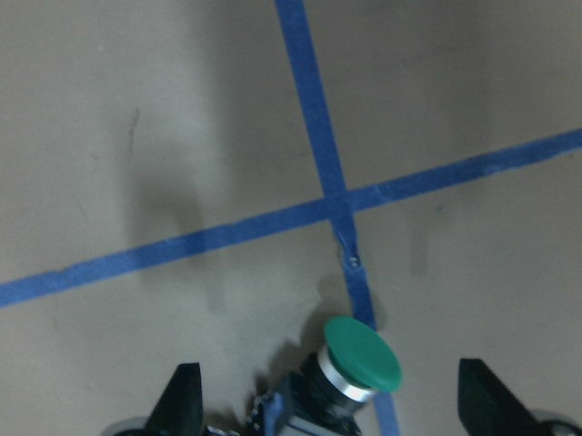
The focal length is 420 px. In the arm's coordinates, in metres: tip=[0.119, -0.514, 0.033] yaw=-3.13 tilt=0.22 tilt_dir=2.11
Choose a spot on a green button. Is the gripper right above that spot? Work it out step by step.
Green button: pixel (362, 358)
Where the gripper would land: (311, 317)
Offset right in the image ≈ 0.017 m
Offset up in the image ≈ -0.004 m
Image right, in the arm's axes = (cos(yaw), sin(yaw)) = (cos(-3.13), sin(-3.13)) = (-1.000, -0.012)
Image up, in the arm's axes = (-sin(yaw), cos(yaw)) = (0.012, -1.000)
Move = offset right · image right + offset up · image up = 0.017 · (-1.000, -0.012) + (-0.004) · (0.012, -1.000) = (-0.017, 0.004) m
Goal = tip + move = (0.119, -0.514) + (-0.017, 0.004) = (0.102, -0.510) m
Distance to move = √((-0.017)² + 0.004²) = 0.017 m
Lined up (within 0.02 m)? 0.017 < 0.02, so yes
